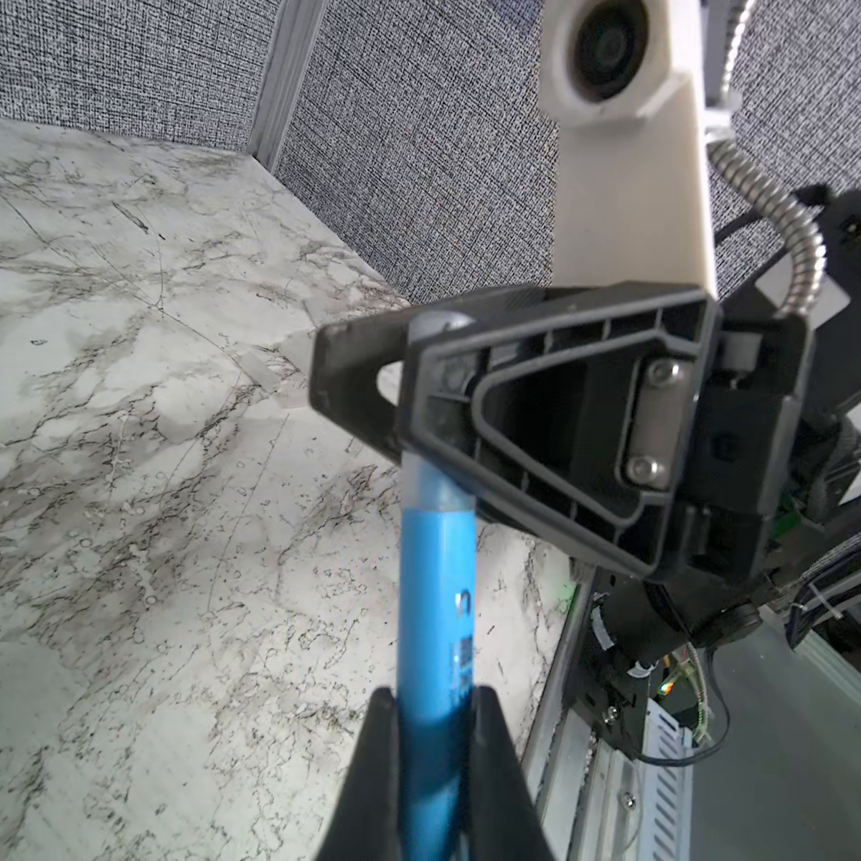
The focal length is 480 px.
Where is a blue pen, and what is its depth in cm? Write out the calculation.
Pixel: (437, 536)
Edge pixels: (398, 656), (472, 657)
Size in pixels = sqrt((472 - 398)**2 + (657 - 656)**2) = 74 px
Actual size ~ 1.4 cm
Distance = focal length * actual size / size in pixels = 480 * 1.4 / 74 = 9.1 cm
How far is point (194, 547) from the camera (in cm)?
29.4
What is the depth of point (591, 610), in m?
0.440
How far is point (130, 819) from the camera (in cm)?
20.3
